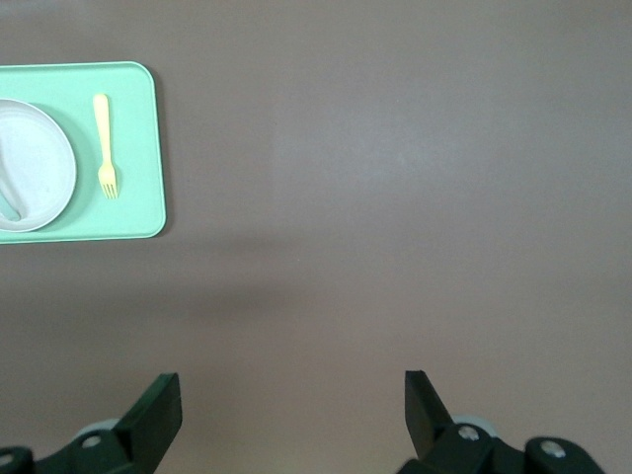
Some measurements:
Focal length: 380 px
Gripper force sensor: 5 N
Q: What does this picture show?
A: It shows a robot gripper above a plain brownish surface with a green tray carrying a plate and a yellow fork.
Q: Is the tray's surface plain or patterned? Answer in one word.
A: Plain
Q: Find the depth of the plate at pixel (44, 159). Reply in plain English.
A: That's 0.587 m.
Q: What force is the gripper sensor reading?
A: 5 N
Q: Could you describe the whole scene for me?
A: A mint-green tray sits at the left on a smooth grey-brown surface, holding a whitish round plate and a pale yellow fork. Part of a teal object rests on the plate at the edge of the view. Two black gripper fingers reach in from the bottom, and the rest of the surface is empty.
